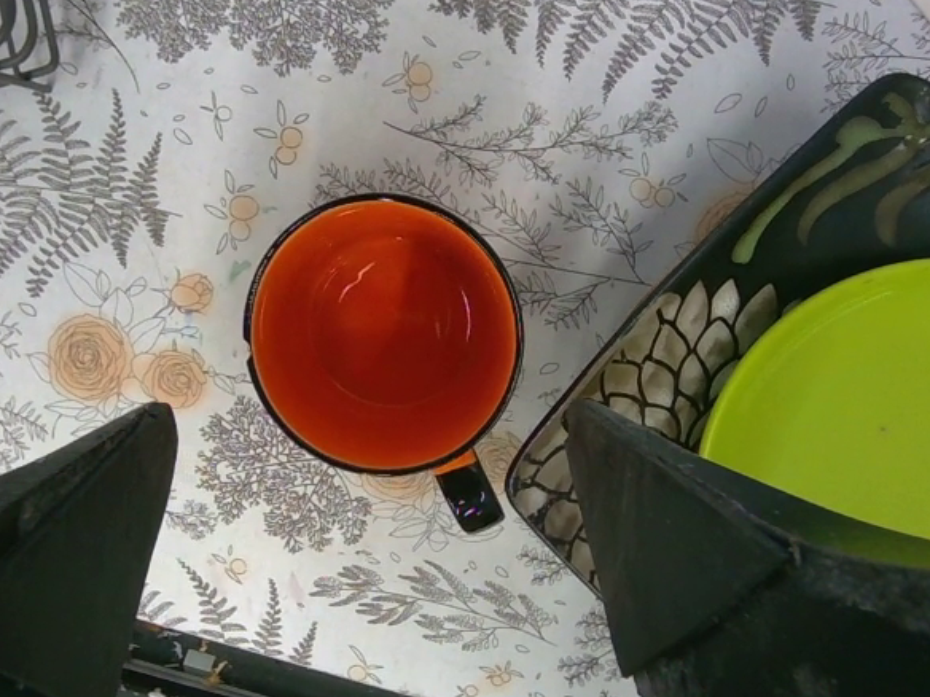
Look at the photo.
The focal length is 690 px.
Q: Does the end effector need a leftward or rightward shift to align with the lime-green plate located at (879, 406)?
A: My answer: right.
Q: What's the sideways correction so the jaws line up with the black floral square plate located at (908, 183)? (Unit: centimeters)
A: Roughly 17.4 cm right for the black floral square plate located at (908, 183).
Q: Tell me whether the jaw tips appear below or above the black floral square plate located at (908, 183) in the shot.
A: The jaw tips appear below the black floral square plate located at (908, 183) in the shot.
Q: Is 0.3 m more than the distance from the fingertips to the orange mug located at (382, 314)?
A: yes
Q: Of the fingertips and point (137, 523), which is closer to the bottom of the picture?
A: Point (137, 523) is nearer the bottom of the picture than the fingertips.
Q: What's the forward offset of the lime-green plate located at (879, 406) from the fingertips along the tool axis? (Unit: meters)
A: Around 0.045 m forward.
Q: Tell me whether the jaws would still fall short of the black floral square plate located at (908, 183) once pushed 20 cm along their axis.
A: no
